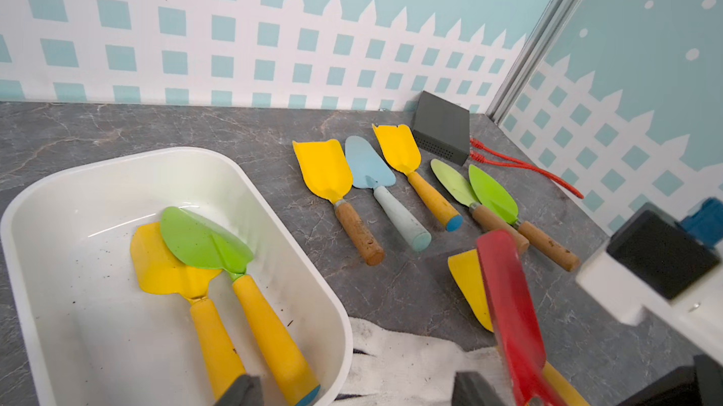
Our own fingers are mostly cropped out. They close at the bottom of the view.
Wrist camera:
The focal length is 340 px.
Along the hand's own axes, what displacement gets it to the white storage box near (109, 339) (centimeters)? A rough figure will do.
18 centimeters left, 11 centimeters down, 12 centimeters forward.
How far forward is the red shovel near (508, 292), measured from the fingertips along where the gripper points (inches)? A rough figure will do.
4 inches.
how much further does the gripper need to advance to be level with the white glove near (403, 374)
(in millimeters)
135 millimeters.
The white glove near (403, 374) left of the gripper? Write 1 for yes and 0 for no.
0
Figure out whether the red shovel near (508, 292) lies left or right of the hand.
Right.
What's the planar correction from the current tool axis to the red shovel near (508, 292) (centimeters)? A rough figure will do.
9 centimeters right, 5 centimeters down.
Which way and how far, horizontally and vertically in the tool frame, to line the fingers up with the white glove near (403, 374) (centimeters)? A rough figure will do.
4 centimeters right, 17 centimeters down.
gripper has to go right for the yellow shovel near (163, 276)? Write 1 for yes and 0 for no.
0
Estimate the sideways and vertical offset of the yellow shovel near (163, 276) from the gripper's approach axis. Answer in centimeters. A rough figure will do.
15 centimeters left, 8 centimeters down.
